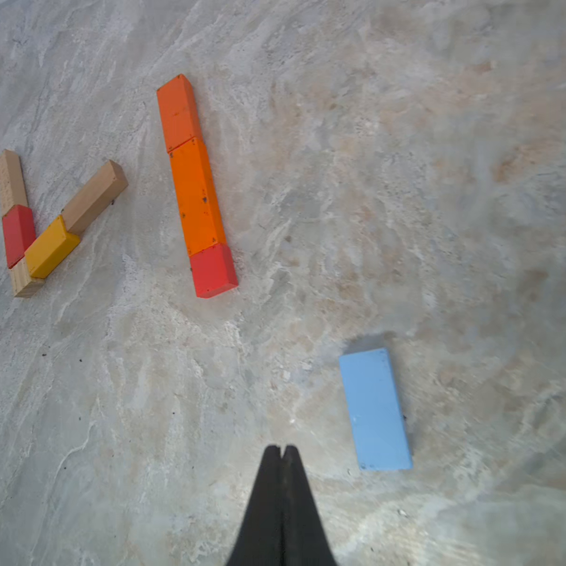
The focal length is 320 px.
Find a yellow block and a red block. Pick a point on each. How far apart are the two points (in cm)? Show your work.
Yellow block: pixel (48, 250), depth ≈ 31.2 cm
Red block: pixel (215, 278), depth ≈ 23.3 cm
Gap in the image plane ≈ 18.3 cm
Depth gap = 31.2 - 23.3 = 7.9 cm
Straight-line distance = √(gap in the image plane² + depth gap²) = √(18.3² + 7.9²) = 19.9 cm
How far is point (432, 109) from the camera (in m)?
0.203
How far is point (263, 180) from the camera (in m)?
0.245
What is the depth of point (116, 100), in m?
0.324
